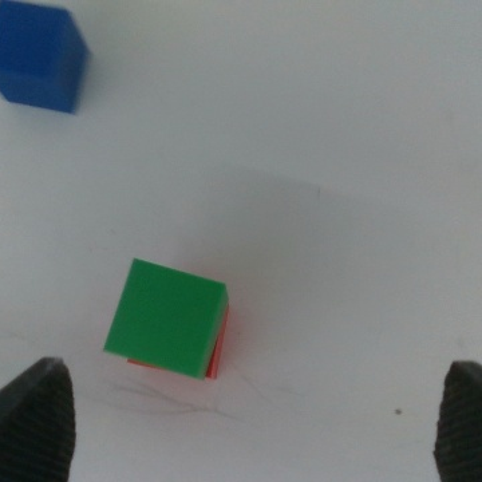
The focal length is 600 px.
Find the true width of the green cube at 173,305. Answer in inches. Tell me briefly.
I'd put it at 2.1 in.

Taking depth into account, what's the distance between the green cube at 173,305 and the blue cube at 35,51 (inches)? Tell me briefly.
It comes to 8.3 in.

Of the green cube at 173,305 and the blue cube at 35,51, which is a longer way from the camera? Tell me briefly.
I think the blue cube.

